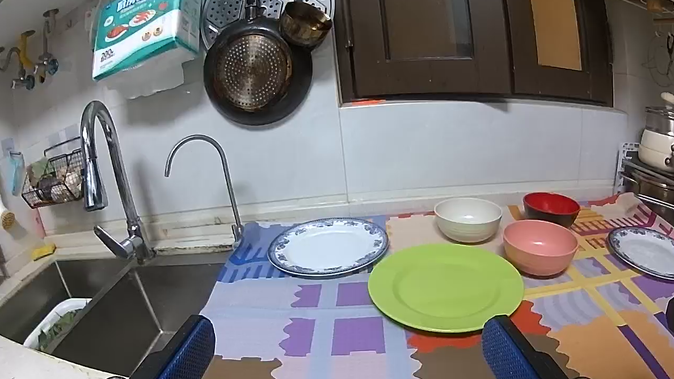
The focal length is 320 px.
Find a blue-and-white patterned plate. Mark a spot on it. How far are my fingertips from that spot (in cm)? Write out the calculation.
Where the fingertips would meet: at (347, 309), depth ≈ 13.1 cm
Blue-and-white patterned plate: at (324, 245), depth ≈ 60.7 cm
Ahead = object depth - fingertip depth = 60.7 - 13.1 = 47.6 cm
Right of the fingertips ≈ -4.5 cm
Down from the fingertips ≈ 0.4 cm
Straight-line distance = sqrt(ahead^2 + right^2 + down^2) = sqrt(47.6^2 + (-4.5)^2 + 0.4^2) = 47.8 cm
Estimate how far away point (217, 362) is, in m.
0.344
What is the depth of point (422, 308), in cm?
40.3
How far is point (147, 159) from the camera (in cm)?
66.2
